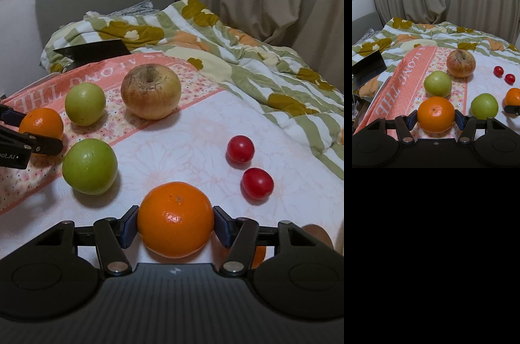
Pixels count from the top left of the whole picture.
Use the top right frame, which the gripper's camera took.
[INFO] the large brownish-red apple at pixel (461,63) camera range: 199 millimetres.
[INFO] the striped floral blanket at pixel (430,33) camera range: 840 millimetres.
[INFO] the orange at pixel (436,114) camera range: 125 millimetres.
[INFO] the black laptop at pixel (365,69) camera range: 578 millimetres.
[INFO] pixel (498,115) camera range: 170 millimetres.
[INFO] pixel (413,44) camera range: 676 millimetres.
